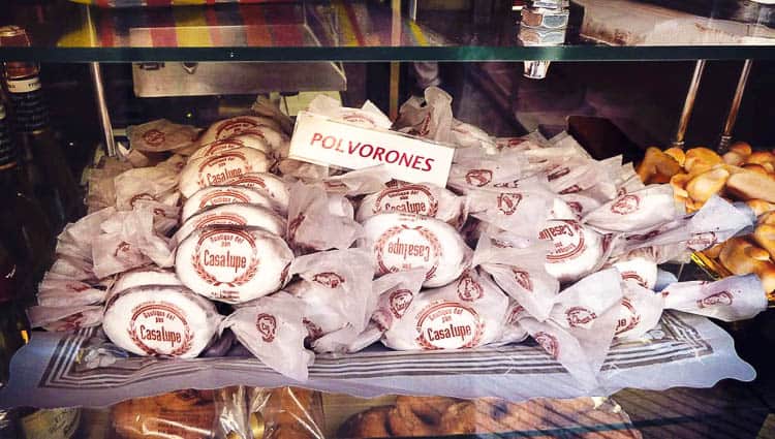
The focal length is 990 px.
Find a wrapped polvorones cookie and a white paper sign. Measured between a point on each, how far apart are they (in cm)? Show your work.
Wrapped polvorones cookie: at (452, 316), depth ≈ 51.4 cm
White paper sign: at (369, 149), depth ≈ 53.8 cm
Gap in the image plane ≈ 9.9 cm
Depth gap = 53.8 − 51.4 = 2.4 cm
Total distance = √(gap in the image plane² + depth gap²) = √(9.9² + 2.4²) = 10.2 cm
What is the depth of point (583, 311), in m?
0.524
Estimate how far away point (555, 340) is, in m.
0.519
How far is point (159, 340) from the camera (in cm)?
49.3
